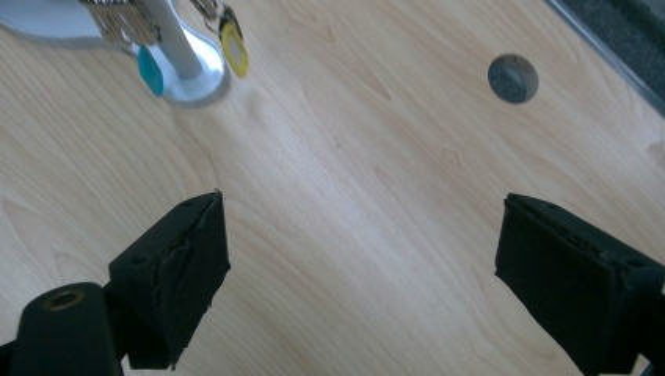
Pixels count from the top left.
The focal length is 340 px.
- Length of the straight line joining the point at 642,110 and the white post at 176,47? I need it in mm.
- Roughly 411mm
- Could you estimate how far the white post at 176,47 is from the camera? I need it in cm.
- Roughly 23.3cm
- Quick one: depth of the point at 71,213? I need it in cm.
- Roughly 25.7cm
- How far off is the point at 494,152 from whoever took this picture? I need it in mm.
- Roughly 300mm
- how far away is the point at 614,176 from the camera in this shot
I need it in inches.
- Roughly 12.1in
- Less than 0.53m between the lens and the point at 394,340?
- Yes
